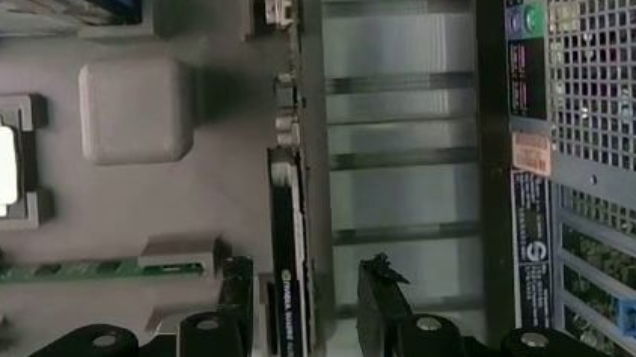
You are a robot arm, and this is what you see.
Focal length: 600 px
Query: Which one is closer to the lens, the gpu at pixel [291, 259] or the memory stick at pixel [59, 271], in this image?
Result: The gpu.
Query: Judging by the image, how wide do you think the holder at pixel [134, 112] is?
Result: Around 3.0 cm.
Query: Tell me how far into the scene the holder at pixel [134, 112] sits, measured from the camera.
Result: Around 15.9 cm.
